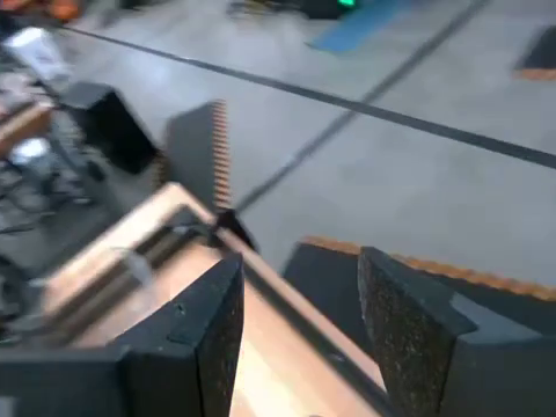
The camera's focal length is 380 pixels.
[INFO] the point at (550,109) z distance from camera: 166 centimetres
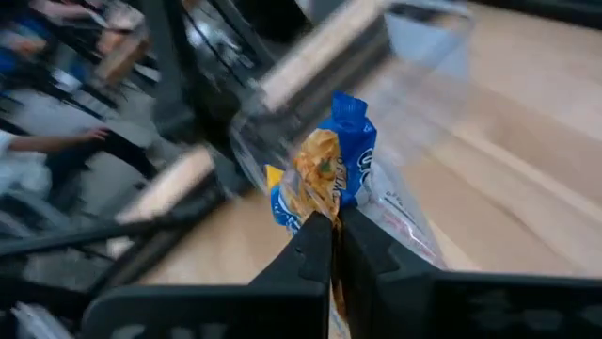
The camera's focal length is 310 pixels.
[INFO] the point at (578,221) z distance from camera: 23 centimetres
